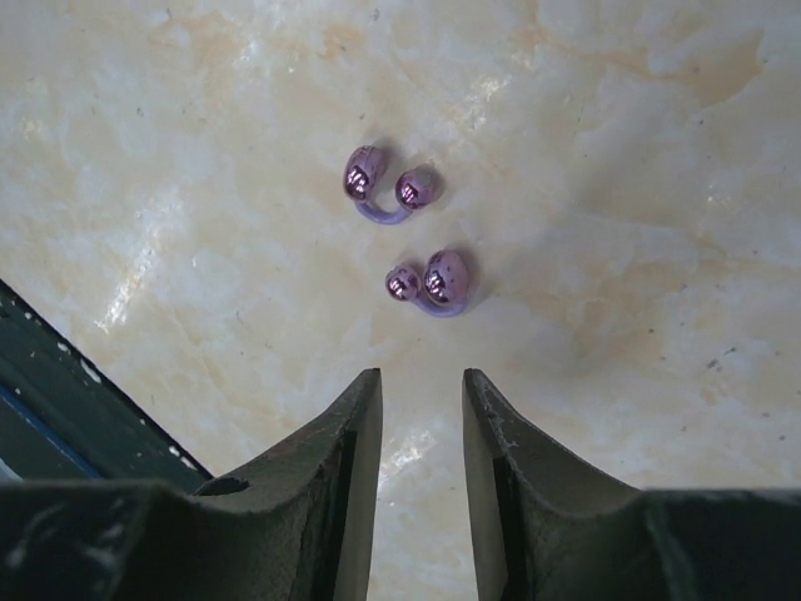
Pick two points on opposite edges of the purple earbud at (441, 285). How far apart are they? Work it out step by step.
True span ≈ 2.7 cm
Edges: (399, 300), (469, 276)
Span in pixels = √((469 - 399)² + (300 - 276)²) = 74 px
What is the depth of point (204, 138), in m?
0.201
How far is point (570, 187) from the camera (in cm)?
16.7
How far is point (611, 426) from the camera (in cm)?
19.5
